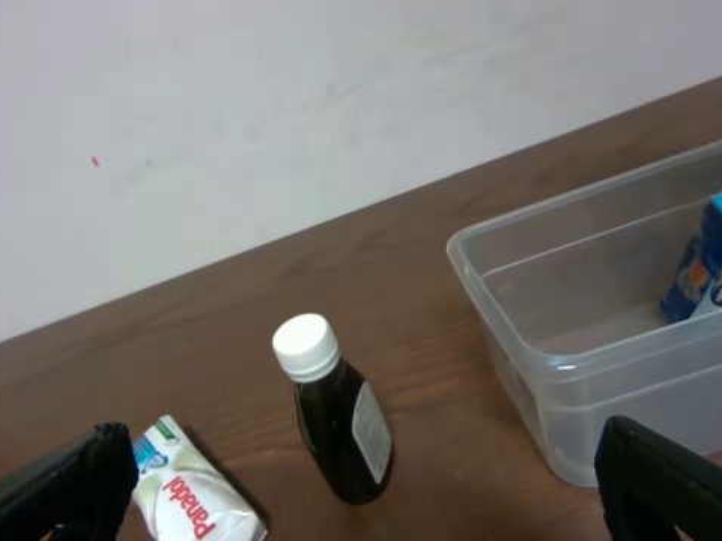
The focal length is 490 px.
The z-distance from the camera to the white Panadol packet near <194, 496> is 10.9 inches.
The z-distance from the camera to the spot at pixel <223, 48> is 20.2 inches.
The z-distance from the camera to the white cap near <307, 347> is 9.2 inches.
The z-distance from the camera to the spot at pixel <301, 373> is 9.3 inches.
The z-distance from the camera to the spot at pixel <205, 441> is 14.3 inches.
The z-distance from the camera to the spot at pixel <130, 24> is 19.4 inches.
